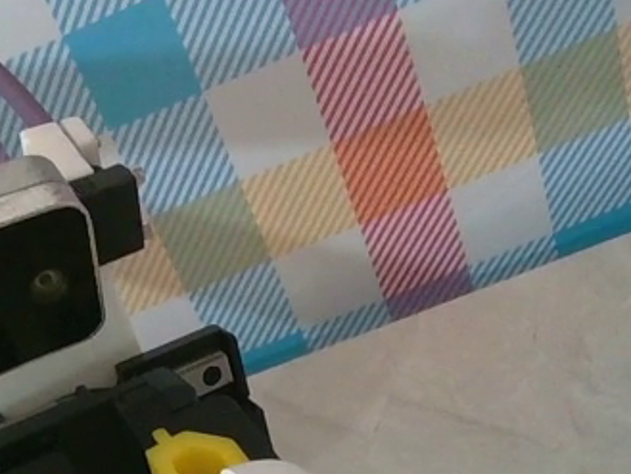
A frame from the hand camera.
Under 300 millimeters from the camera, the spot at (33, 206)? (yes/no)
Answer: Yes.
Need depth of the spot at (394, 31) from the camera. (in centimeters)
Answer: ~64.7 centimeters.
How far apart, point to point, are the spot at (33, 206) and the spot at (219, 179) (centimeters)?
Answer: ~52.3 centimeters.
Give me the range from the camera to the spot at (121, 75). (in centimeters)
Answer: ~61.0 centimeters.
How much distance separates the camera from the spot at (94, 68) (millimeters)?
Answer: ~602 millimeters.
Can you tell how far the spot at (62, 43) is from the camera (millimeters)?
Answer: ~588 millimeters.
